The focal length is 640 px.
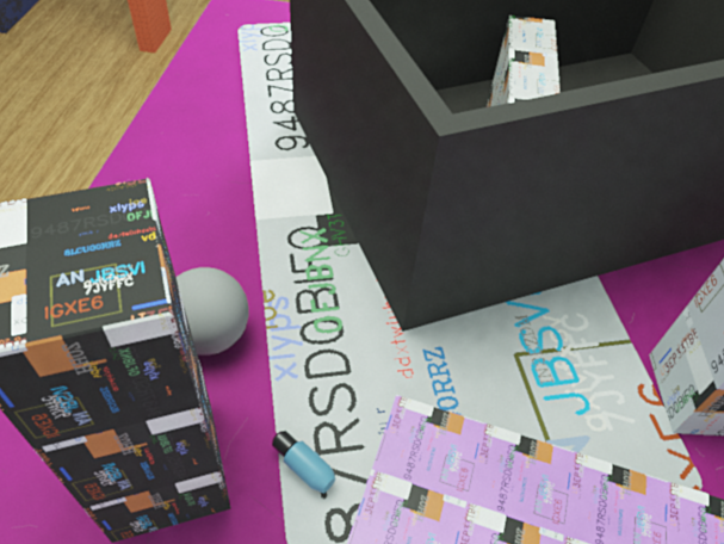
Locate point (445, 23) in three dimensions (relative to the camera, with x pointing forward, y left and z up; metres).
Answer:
(0.565, -0.073, 0.219)

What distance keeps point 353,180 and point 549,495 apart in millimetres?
247

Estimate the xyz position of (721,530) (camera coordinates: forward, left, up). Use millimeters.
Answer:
(335, -187, -135)

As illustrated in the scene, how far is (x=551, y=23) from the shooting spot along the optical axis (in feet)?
1.740

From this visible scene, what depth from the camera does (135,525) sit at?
336 mm

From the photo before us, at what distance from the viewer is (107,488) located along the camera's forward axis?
29.3 cm

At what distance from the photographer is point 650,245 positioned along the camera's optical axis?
0.478 meters

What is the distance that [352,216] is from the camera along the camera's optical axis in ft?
1.606

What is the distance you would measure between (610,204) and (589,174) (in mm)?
44

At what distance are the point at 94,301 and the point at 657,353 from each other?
0.363 meters

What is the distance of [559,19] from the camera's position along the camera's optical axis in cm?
61.0

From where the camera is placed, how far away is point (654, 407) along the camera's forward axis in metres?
0.417

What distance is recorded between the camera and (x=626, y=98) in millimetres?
341

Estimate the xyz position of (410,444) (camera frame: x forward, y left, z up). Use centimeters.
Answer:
(35.5, -2.7, -9.6)

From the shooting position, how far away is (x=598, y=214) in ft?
1.373
